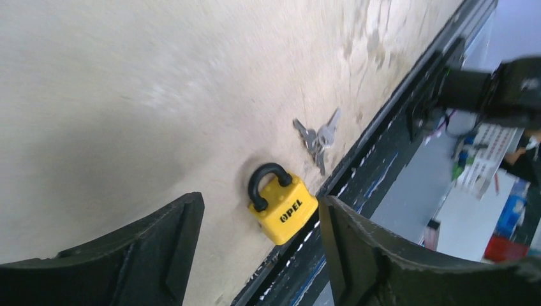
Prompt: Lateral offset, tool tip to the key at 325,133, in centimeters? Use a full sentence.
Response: I need to move sideways to line up with the key at 325,133, and the move is 5.5 centimeters right.

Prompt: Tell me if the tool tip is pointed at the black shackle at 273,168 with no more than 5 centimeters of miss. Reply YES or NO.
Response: YES

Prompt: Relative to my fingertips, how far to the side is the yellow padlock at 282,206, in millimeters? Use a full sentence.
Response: For the fingers to line up with the yellow padlock at 282,206, the hand should shift 14 millimeters right.

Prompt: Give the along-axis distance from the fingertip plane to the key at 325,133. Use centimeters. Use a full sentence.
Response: Ignoring sideways offset, the key at 325,133 is ahead of the fingertips along the gripper's pointing direction by 10.3 centimeters.

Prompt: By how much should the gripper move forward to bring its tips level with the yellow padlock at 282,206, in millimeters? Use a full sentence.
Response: The approach depth from the fingertips to the yellow padlock at 282,206 is about 25 millimeters.

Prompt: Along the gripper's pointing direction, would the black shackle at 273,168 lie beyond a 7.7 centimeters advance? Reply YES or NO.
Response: NO

